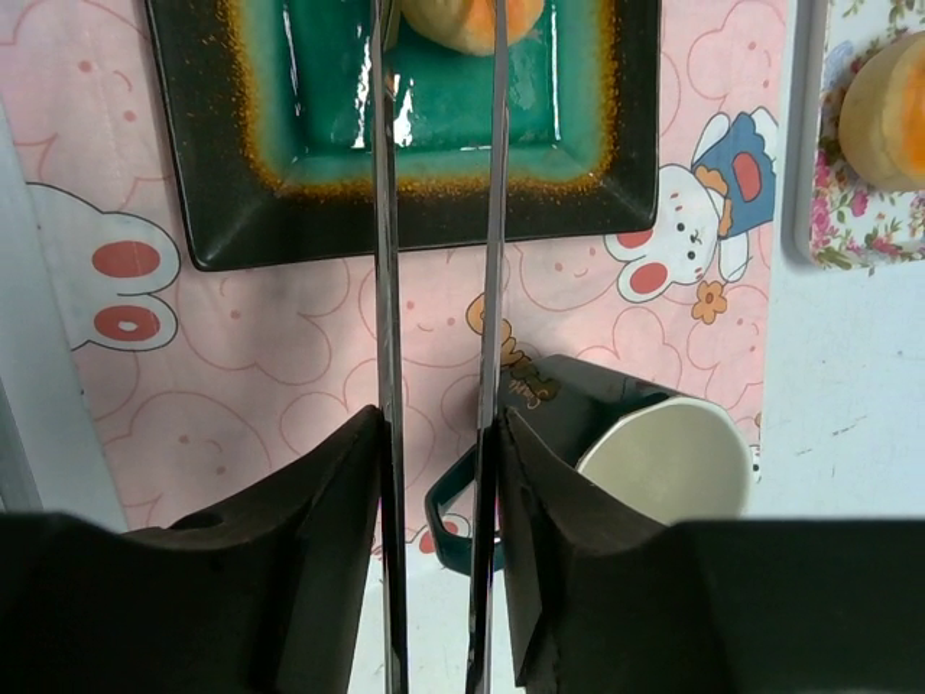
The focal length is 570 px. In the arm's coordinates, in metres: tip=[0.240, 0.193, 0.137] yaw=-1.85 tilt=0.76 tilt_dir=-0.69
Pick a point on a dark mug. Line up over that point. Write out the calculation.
Dark mug: pixel (636, 448)
Where the gripper would land: (354, 339)
Gap right in the picture ~ 0.083 m
Gap up in the picture ~ -0.027 m
Picture right, in the arm's axes = (cos(yaw), sin(yaw)) = (cos(-1.85), sin(-1.85)) = (-0.276, -0.961)
Picture up, in the arm's axes = (-sin(yaw), cos(yaw)) = (0.961, -0.276)
Move = gap right * picture right + gap up * picture up = 0.083 * (-0.276, -0.961) + (-0.027) * (0.961, -0.276) = (-0.049, -0.072) m
New position = tip + move = (0.240, 0.193) + (-0.049, -0.072) = (0.191, 0.121) m
Length of the move = sqrt((-0.049)**2 + (-0.072)**2) = 0.087 m
Lined up already (within 0.02 m)? 0.087 >= 0.02, so no
